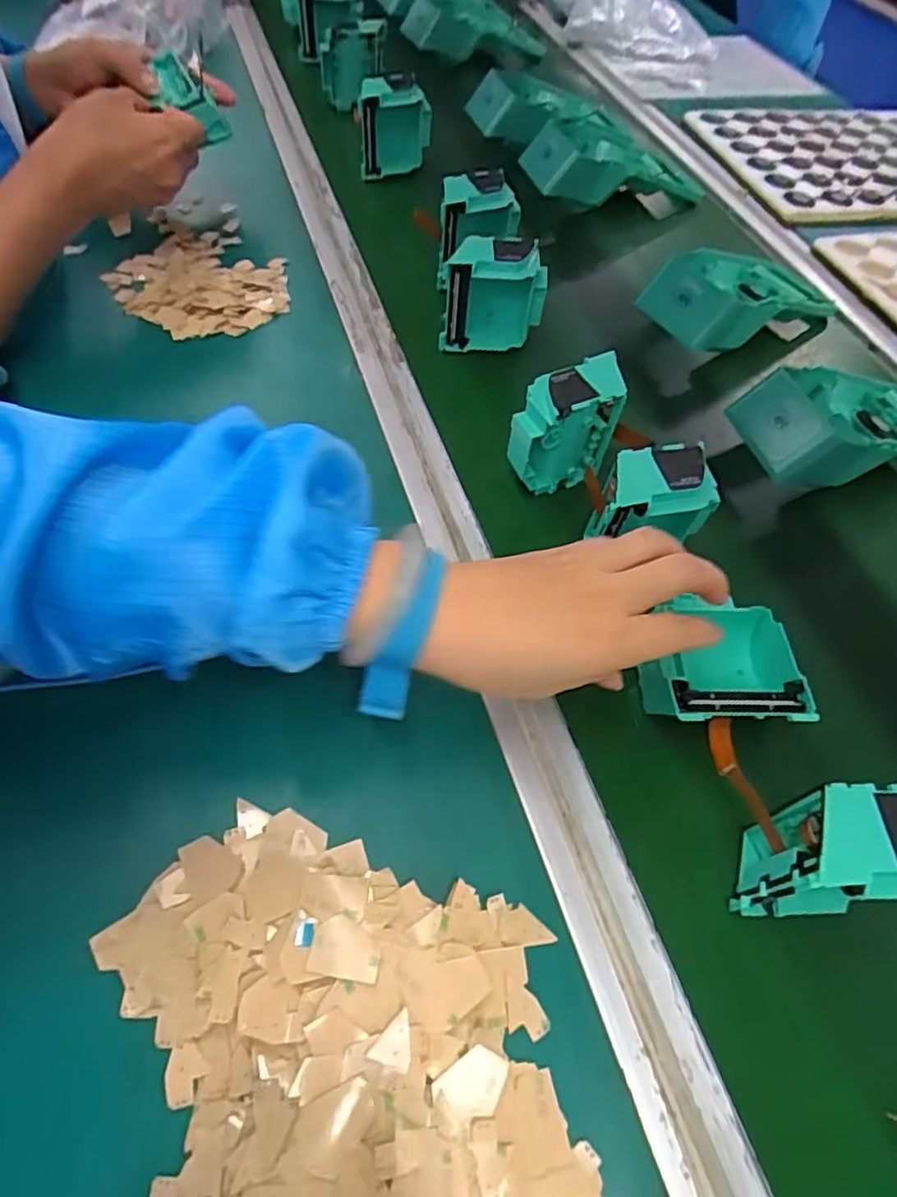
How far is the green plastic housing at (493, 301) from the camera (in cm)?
49.8
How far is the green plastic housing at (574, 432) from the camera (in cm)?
41.5
